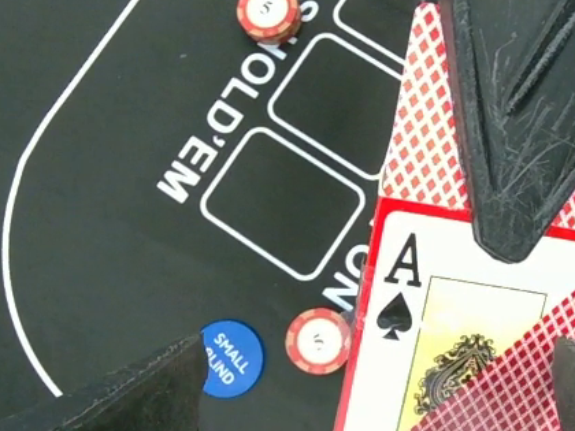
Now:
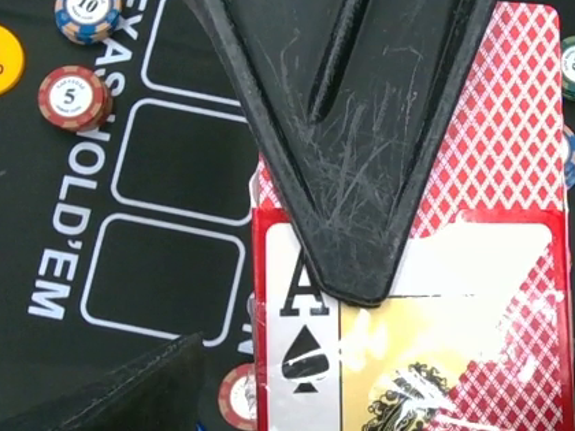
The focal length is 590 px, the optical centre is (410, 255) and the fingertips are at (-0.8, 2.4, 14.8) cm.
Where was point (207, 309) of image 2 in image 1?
[308, 243]
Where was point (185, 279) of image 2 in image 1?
[300, 208]
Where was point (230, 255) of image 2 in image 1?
[349, 202]
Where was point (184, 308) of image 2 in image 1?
[288, 234]
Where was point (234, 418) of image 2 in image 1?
[296, 354]
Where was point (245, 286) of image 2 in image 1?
[353, 237]
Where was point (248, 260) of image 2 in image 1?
[364, 216]
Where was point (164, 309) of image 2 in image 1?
[271, 228]
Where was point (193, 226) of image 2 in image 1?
[326, 164]
